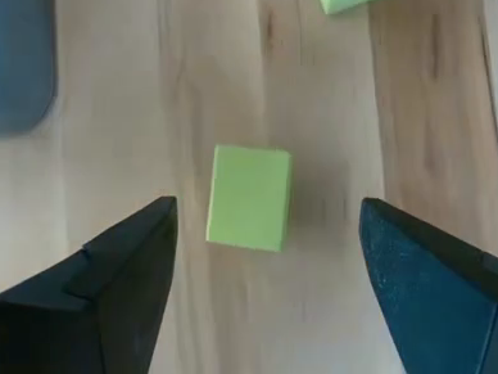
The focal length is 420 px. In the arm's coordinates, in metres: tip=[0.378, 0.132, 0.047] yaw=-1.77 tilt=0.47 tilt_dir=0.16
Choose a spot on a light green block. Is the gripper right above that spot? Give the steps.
Light green block: at (248, 197)
Spot straight below the gripper: (286, 210)
Offset right in the image ≈ -0.013 m
Offset up in the image ≈ 0.004 m
Image right, in the arm's axes = (cos(yaw), sin(yaw)) = (cos(-1.77), sin(-1.77)) = (-0.198, -0.980)
Image up, in the arm's axes = (-sin(yaw), cos(yaw)) = (0.980, -0.198)
Move = offset right × image right + offset up × image up = -0.013 × (-0.198, -0.980) + 0.004 × (0.980, -0.198) = (0.006, 0.012) m
Goal = tip + move = (0.378, 0.132) + (0.006, 0.012) = (0.384, 0.144) m
Distance to move = √(0.006² + 0.012²) = 0.013 m
Lined up (within 0.02 m)? 0.013 < 0.02, so yes
